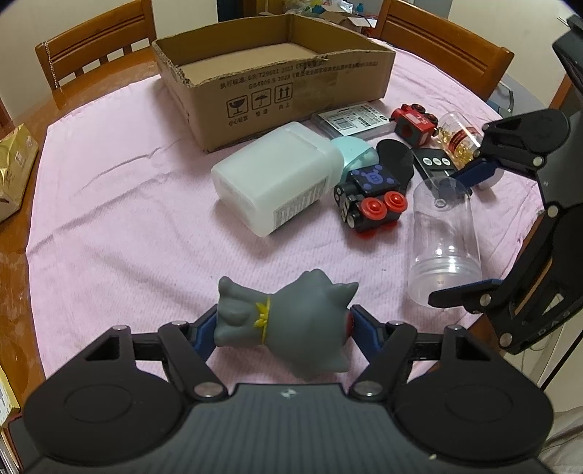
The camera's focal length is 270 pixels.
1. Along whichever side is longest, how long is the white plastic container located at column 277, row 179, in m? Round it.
That's around 0.09 m.
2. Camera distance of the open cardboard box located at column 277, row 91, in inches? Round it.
I'd estimate 9 in.
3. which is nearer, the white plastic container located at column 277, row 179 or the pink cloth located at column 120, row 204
The white plastic container, I think.
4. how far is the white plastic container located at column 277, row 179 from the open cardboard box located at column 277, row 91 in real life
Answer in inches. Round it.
~4 in
